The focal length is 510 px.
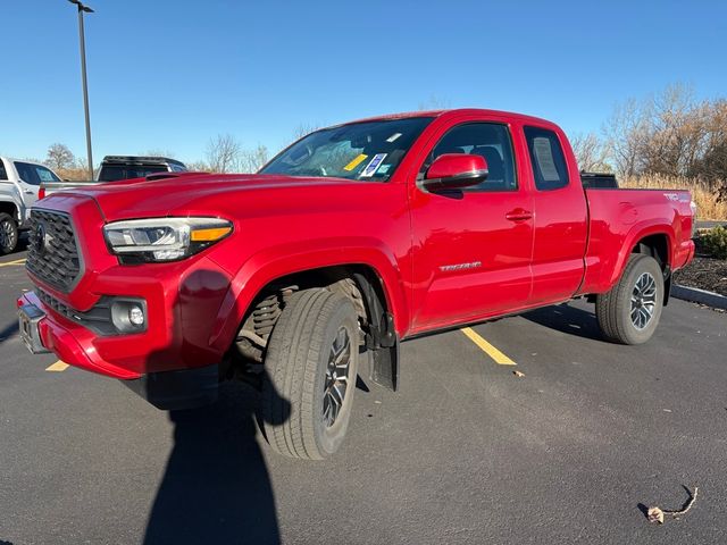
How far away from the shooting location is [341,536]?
7.42 ft

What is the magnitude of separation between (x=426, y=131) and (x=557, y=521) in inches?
93.1

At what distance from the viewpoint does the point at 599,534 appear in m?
2.29

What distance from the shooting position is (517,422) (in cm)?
338

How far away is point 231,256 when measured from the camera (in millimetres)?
2256

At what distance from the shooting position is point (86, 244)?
2.31 meters

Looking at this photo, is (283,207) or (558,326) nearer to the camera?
(283,207)

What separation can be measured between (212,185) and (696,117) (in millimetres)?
43632

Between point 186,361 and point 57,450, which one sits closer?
point 186,361

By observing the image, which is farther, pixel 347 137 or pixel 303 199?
pixel 347 137

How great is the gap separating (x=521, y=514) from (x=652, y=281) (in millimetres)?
3633

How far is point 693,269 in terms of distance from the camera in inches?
348

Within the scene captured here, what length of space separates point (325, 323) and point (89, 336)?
109 cm

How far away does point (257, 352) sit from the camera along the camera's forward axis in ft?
9.40

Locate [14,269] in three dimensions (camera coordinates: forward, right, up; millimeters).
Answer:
(8797, -5972, 49)

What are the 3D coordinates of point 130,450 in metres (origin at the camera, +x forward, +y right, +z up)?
(2.95, -1.34, -1.02)

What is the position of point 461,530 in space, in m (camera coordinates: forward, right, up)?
(2.30, 0.44, -1.16)

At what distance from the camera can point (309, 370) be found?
257 centimetres

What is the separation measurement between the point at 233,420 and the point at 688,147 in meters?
42.7

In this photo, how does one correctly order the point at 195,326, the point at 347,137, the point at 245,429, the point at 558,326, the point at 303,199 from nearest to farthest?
the point at 195,326
the point at 303,199
the point at 245,429
the point at 347,137
the point at 558,326

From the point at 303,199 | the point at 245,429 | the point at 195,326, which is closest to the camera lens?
the point at 195,326

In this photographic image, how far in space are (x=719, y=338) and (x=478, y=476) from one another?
13.8 ft

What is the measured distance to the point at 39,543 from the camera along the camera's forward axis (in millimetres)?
2164
